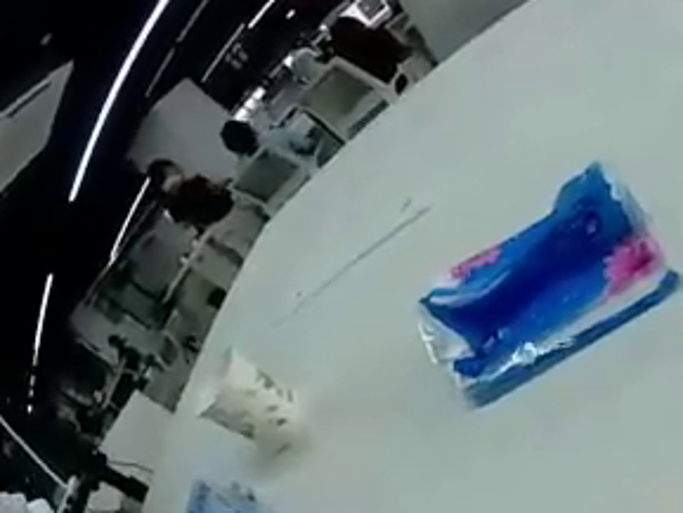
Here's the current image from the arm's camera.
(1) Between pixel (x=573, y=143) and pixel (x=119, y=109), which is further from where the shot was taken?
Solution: Pixel (x=119, y=109).
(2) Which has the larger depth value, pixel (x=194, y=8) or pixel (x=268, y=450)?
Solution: Pixel (x=194, y=8).
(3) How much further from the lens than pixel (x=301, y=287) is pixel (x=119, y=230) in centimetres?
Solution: 500 cm.
